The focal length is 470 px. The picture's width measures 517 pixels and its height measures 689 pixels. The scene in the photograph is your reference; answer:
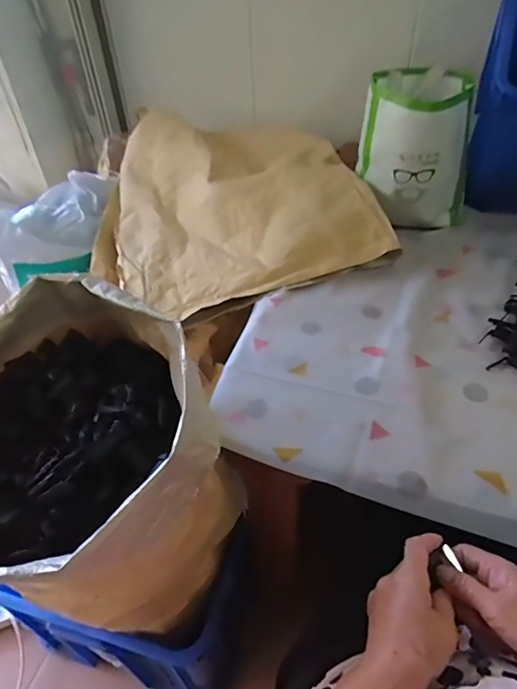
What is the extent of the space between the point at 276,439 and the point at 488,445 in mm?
247

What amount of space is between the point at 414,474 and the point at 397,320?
26.4cm

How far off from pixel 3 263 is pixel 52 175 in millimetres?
585

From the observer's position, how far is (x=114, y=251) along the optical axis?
938 mm

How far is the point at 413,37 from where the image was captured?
3.442 ft

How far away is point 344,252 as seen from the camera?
0.765 metres

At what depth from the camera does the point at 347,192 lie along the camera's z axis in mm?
859

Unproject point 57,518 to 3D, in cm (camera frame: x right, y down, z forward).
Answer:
(-20.1, 17.4, 46.6)

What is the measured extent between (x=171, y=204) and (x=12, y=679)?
95.5 centimetres

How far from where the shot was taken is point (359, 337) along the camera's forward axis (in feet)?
2.288

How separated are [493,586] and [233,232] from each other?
26.83 inches

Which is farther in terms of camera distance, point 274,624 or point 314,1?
point 314,1

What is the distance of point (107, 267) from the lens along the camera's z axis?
93.7cm

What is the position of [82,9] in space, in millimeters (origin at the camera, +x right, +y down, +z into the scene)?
(-433, -826, 1146)

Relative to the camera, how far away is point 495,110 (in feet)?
2.575

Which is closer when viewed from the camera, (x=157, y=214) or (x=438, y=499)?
(x=438, y=499)

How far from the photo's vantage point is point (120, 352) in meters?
0.644

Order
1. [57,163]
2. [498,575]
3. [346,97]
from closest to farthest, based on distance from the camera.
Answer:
[498,575] < [346,97] < [57,163]

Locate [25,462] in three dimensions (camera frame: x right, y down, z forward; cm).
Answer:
(-26.5, 13.4, 52.7)

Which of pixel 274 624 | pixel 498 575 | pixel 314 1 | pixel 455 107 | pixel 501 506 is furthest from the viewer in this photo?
pixel 314 1

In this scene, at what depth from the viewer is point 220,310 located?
0.805m

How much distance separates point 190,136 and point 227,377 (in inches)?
26.44

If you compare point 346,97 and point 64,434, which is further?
point 346,97
